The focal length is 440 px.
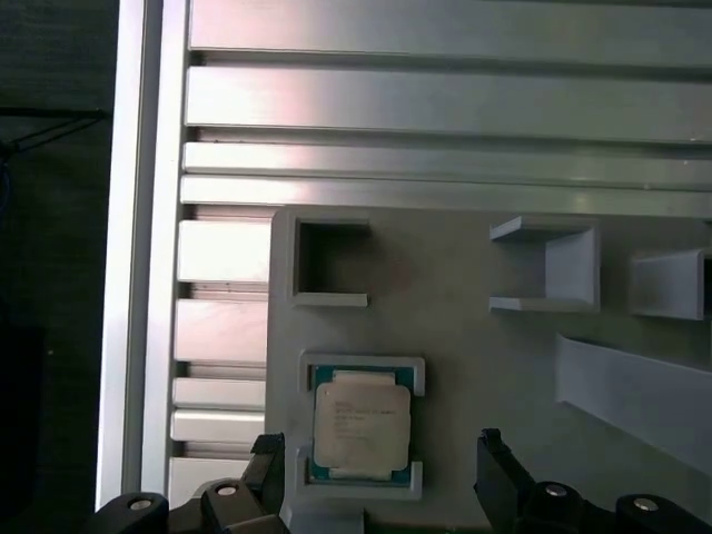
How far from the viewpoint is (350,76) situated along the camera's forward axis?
0.226 m

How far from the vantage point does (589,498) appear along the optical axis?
0.212 metres

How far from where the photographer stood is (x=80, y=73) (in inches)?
44.06

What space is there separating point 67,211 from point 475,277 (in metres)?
1.179

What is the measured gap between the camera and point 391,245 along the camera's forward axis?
216 mm

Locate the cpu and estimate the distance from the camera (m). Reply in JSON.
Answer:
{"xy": [358, 428], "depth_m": 0.198}

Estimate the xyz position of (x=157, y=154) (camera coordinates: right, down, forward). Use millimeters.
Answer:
(-101, -60, 225)

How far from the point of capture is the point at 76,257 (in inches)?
42.72

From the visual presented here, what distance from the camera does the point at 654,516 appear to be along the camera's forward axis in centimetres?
9.4

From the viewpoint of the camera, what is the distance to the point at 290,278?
176 millimetres

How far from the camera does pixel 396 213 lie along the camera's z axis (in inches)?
8.54

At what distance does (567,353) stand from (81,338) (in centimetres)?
116.5

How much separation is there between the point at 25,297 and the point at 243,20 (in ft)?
3.798

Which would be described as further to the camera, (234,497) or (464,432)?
(464,432)

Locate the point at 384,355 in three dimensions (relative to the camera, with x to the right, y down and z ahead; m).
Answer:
(0.015, 0.040, 0.213)

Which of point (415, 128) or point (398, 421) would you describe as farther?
point (415, 128)

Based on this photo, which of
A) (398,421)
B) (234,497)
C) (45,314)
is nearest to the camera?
(234,497)

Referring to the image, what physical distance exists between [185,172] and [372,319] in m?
0.122
